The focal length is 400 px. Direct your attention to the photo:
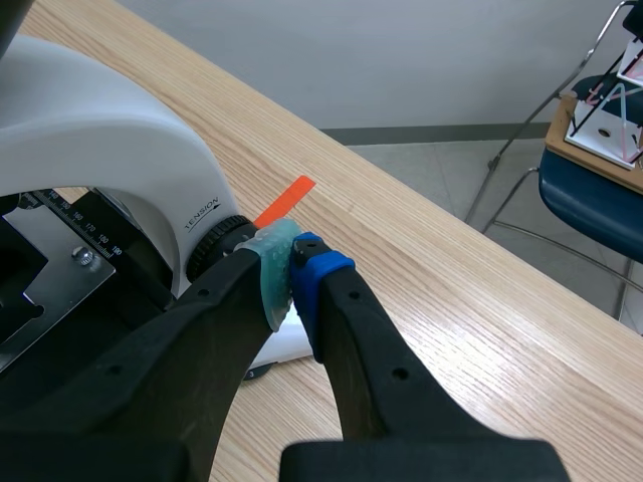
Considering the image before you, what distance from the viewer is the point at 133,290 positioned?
18.9 centimetres

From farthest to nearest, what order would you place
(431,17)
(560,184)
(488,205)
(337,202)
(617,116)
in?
1. (488,205)
2. (431,17)
3. (617,116)
4. (560,184)
5. (337,202)

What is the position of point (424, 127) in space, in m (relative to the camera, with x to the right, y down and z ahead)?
(0.344, -0.400, 1.402)

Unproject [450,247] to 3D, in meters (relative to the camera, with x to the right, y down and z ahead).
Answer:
(0.133, 0.009, 0.427)

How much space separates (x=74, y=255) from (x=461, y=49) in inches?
49.39

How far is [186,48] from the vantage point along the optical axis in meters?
0.532

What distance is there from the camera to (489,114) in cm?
138.4

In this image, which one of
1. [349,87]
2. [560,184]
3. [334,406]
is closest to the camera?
[334,406]

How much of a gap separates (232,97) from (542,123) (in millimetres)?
1321

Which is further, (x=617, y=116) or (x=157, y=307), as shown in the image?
(x=617, y=116)

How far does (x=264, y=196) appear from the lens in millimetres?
435

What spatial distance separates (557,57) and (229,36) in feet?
3.179

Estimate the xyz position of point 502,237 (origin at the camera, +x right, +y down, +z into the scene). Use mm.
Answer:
(585, -5, 1311)

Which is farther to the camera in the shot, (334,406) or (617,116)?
(617,116)

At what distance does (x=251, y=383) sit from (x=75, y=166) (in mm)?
258

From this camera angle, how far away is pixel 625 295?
1.250m

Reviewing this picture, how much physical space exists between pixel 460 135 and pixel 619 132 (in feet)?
1.841

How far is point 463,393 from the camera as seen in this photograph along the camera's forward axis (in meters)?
0.357

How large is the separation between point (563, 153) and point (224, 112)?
824mm

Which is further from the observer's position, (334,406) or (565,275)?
(565,275)

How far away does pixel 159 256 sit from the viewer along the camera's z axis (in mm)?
224

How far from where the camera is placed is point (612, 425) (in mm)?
355

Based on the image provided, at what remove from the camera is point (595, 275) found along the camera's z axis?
1273mm
